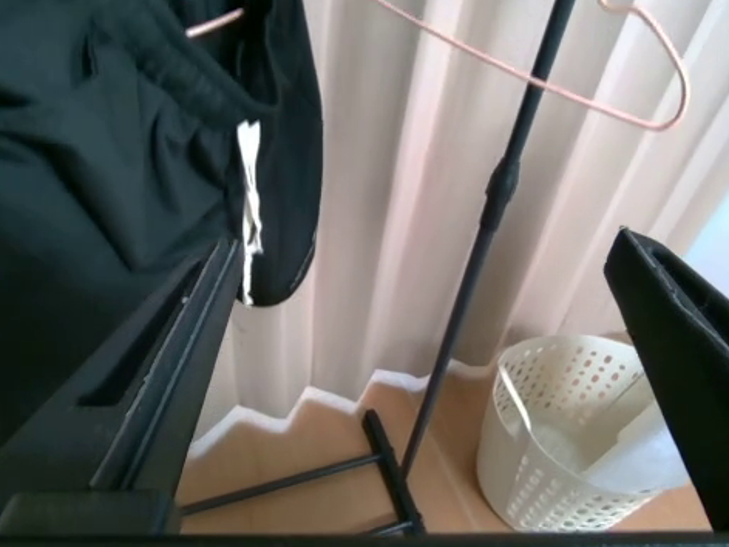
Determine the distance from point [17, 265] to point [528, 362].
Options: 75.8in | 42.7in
42.7in
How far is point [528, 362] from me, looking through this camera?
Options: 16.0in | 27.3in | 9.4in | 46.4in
46.4in
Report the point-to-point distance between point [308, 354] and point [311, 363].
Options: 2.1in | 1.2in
2.1in
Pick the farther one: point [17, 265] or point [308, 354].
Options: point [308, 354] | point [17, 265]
point [308, 354]
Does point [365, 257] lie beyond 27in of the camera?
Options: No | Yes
Yes
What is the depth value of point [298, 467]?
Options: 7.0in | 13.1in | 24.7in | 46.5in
46.5in
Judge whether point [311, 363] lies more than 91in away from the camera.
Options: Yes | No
No
